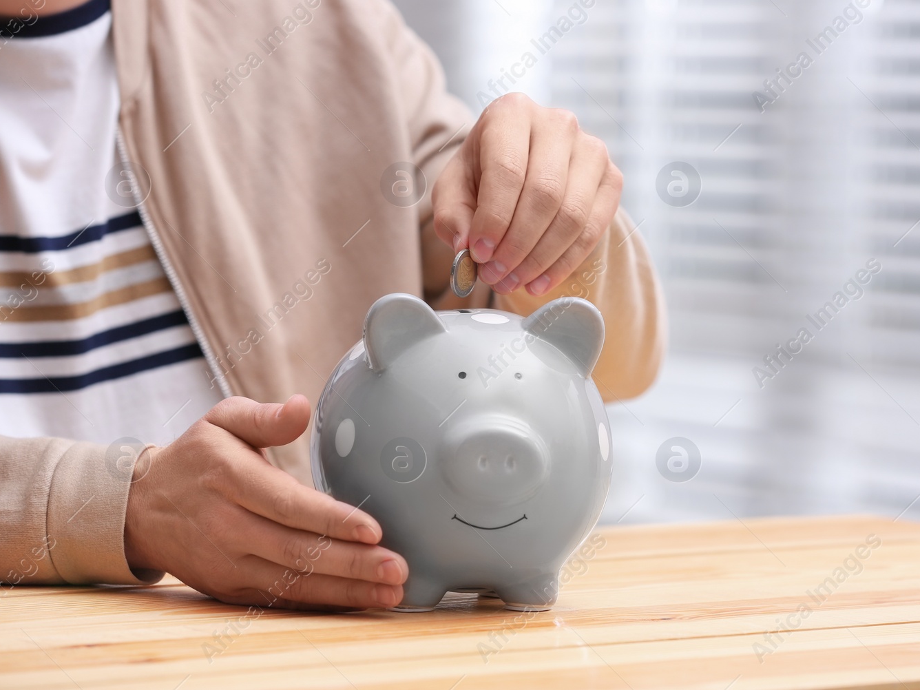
Looking at the picture, what's the actual width of the ceramic piggy bank at (471, 445)? I need it in meters. Round it. Tell me briefly.
Looks like 0.14 m.
Depth estimate for the ceramic piggy bank at (471, 445), please. I need it in meters. Round it. Tell me briefly.
It's about 0.76 m away.
